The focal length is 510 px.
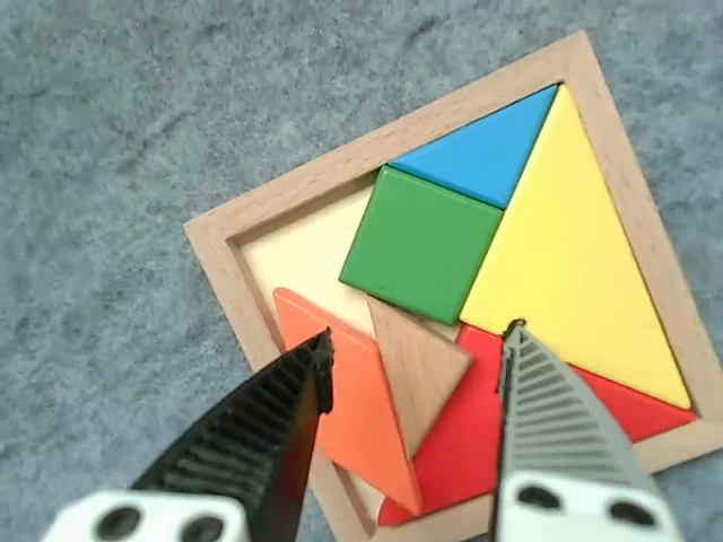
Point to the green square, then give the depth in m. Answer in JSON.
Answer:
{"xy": [423, 242], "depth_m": 0.140}

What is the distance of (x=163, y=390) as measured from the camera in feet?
0.541

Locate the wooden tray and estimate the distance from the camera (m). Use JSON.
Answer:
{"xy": [216, 242], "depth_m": 0.148}

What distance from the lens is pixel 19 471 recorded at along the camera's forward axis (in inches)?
6.82

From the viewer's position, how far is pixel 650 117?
0.140 metres

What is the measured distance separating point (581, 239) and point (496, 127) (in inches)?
1.48

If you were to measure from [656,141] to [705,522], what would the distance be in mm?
113

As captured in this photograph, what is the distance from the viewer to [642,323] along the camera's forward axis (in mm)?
138

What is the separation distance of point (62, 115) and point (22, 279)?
53mm

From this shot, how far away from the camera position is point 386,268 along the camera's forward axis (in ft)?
0.466

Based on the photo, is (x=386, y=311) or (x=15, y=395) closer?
(x=386, y=311)

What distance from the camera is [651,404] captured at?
14.0 centimetres

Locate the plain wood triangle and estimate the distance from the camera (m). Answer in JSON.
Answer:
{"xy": [418, 361], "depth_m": 0.145}

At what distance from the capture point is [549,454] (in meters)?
0.083

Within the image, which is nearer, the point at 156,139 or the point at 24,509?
the point at 156,139

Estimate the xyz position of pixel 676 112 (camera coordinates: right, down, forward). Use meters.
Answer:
(0.086, -0.043, 0.139)

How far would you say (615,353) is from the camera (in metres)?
0.139

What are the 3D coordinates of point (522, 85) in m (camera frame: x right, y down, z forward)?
(0.042, -0.049, 0.134)

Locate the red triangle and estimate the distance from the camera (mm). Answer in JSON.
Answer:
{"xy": [476, 428], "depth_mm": 146}

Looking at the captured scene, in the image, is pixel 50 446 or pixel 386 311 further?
pixel 50 446

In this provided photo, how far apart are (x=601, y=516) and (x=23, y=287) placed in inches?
6.76
